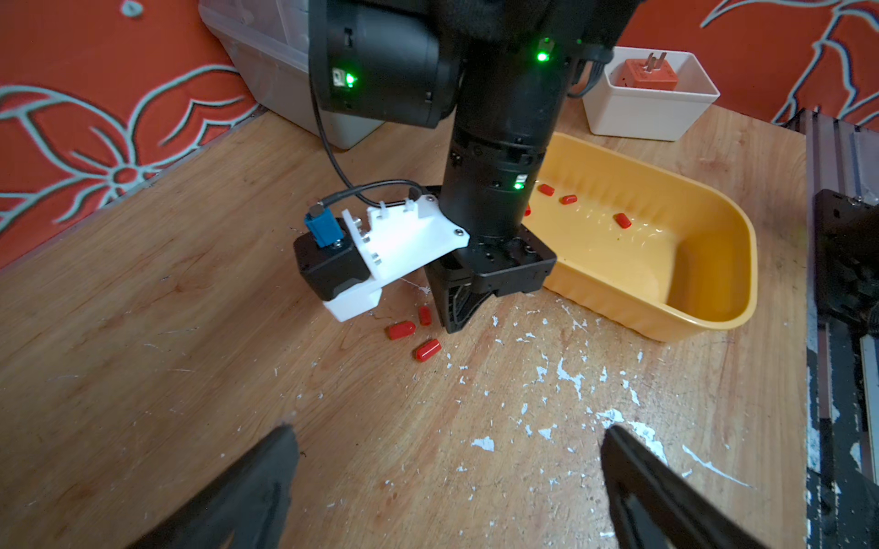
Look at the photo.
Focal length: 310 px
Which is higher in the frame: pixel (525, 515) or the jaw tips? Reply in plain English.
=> In the frame, the jaw tips appear higher than pixel (525, 515).
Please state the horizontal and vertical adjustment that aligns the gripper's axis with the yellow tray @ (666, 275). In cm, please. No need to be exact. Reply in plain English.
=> In the gripper's frame, pointing the fingers straight at the yellow tray @ (666, 275) calls for a shift of 24 centimetres to the right and 7 centimetres down.
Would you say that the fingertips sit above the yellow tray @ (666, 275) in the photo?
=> No.
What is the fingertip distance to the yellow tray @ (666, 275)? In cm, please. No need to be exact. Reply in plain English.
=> The yellow tray lies roughly 35 centimetres from the fingertips.
